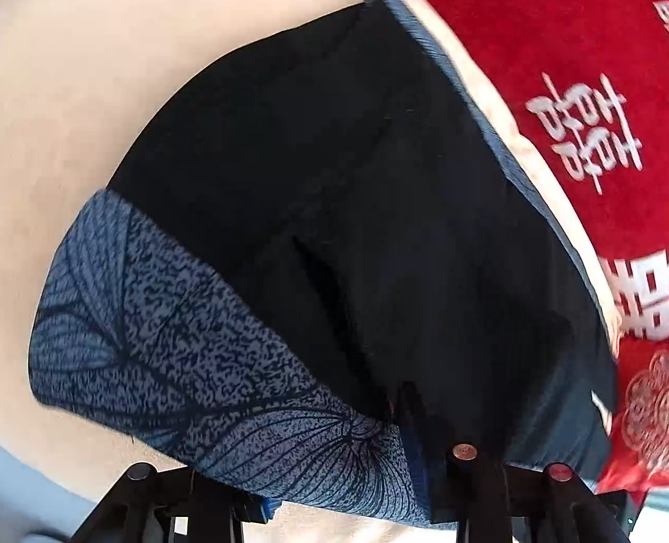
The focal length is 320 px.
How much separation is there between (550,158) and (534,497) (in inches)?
18.33

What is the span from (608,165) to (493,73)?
213 millimetres

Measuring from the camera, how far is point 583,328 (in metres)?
0.336

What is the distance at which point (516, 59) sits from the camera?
28.9 cm

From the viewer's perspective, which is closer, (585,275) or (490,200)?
(490,200)

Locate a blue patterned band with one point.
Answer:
[180, 338]

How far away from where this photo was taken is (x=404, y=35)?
0.203 m

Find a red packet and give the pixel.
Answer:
(660, 416)

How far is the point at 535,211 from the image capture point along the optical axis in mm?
310

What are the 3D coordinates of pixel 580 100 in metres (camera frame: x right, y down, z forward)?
(0.310, -0.235, 0.284)

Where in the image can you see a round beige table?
(23, 108)

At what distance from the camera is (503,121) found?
0.347m

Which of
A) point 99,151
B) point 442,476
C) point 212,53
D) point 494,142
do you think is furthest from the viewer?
point 494,142

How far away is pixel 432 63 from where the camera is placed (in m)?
0.216

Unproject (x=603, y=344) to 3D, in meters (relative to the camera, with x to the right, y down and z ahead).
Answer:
(0.481, 0.115, 0.419)

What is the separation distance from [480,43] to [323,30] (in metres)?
0.268

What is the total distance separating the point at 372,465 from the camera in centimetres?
8.6

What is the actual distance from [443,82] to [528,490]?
0.270 meters

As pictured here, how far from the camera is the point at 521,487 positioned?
2.23 inches

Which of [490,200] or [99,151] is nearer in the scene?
[99,151]
